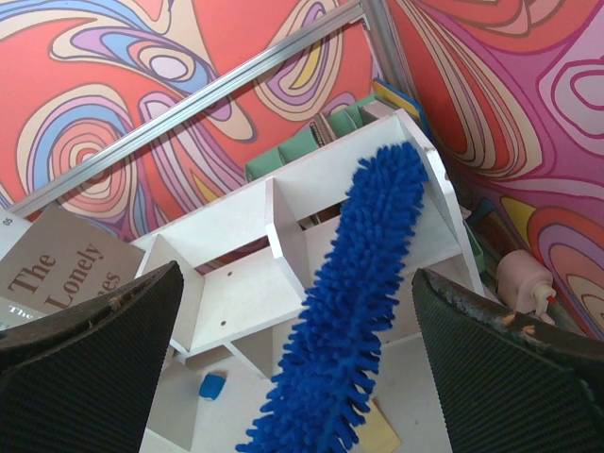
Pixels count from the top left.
Question: What's the z-distance of the surface at 328,195 from the camera in cm? Digits only.
Answer: 52.3

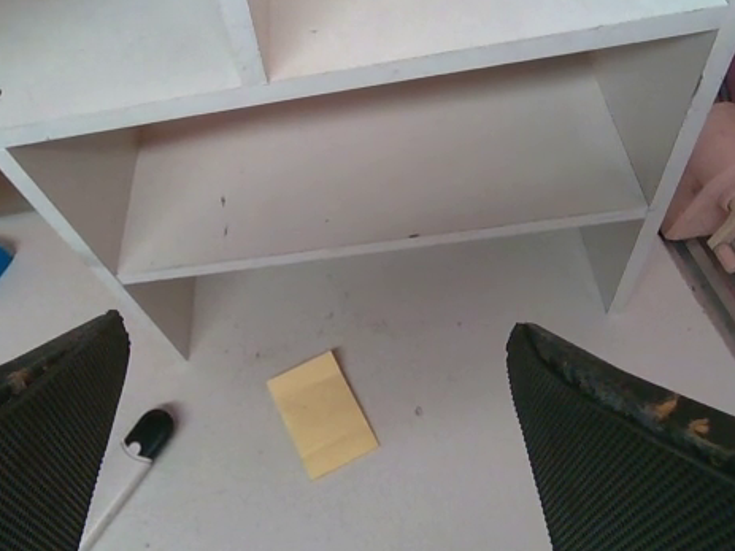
Question: What's the z-distance of the surface at 242,197 from the camera in cm? Digits only.
Answer: 39.3

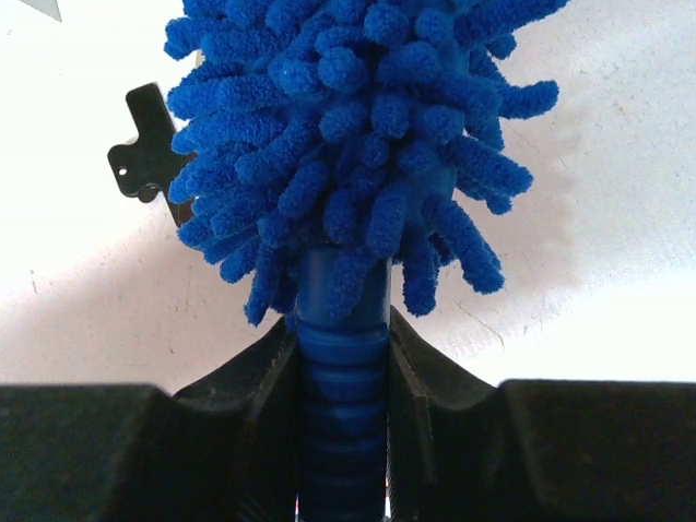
Question: What's the z-distance of the surface at 225,198 from the camera in cm? Digits only.
Answer: 10.9

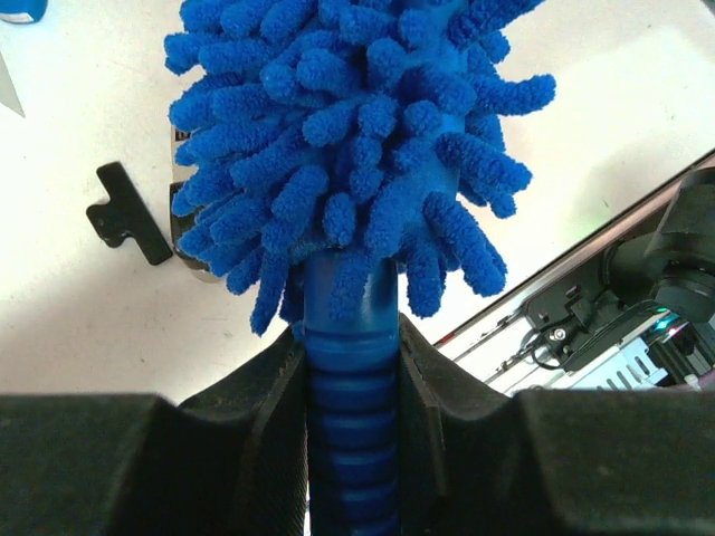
Question: What's the z-distance of the surface at 401,142 from the camera in cm? Digits only.
Answer: 10.3

